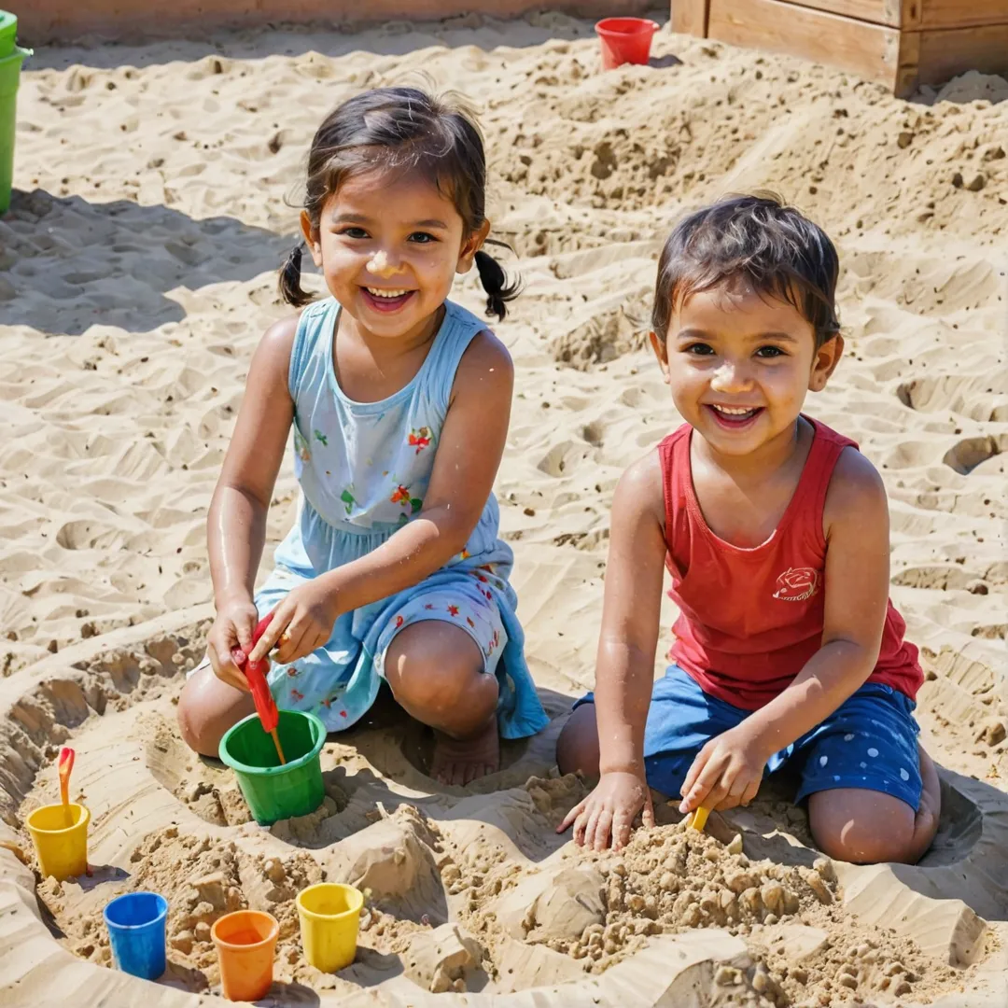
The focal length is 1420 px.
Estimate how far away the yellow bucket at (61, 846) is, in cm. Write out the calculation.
Edges: (57, 804), (57, 880)
Physical size ~ 13.5 cm
Size in the image = 880 - 804 = 76 px
Depth = focal length * physical size / size in the image = 1420 * 13.5 / 76 = 252.2 cm
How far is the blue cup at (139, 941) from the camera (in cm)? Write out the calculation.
Edges: (141, 891), (141, 978)
Physical size ~ 13.6 cm
Size in the image = 978 - 891 = 87 px
Depth = focal length * physical size / size in the image = 1420 * 13.6 / 87 = 222.0 cm
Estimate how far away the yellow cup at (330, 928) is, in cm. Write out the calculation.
Edges: (330, 882), (330, 972)
Physical size ~ 14.3 cm
Size in the image = 972 - 882 = 90 px
Depth = focal length * physical size / size in the image = 1420 * 14.3 / 90 = 225.6 cm
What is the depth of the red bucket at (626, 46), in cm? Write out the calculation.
Edges: (595, 28), (658, 28)
Physical size ~ 34.0 cm
Size in the image = 658 - 595 = 63 px
Depth = focal length * physical size / size in the image = 1420 * 34.0 / 63 = 766.3 cm
